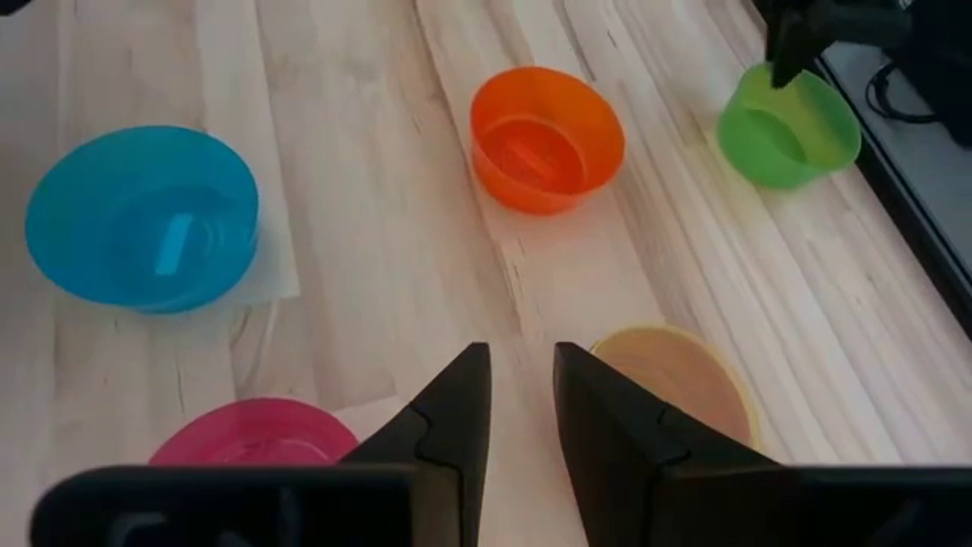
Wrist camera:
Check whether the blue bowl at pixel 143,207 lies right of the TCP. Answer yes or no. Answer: No.
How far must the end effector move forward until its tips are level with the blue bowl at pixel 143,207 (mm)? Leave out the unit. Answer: 223
